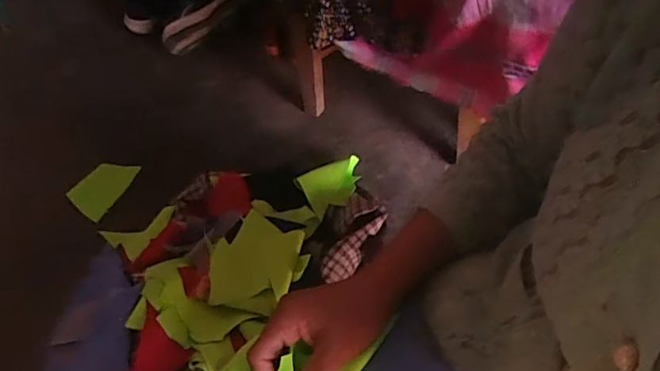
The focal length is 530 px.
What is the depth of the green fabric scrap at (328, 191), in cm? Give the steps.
Opposite edges: (303, 192), (359, 159)
True size ≈ 12.1 cm
Size in the image = √((359 - 303)² + (192 - 159)²) = 65 px
Depth = focal length · true size / size in the image = 530 · 12.1 / 65 = 98.7 cm
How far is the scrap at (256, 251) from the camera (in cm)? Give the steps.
Opposite edges: (211, 257), (299, 257)
True size ≈ 14.8 cm
Size in the image = 299 - 211 = 88 px
Depth = focal length · true size / size in the image = 530 · 14.8 / 88 = 89.1 cm
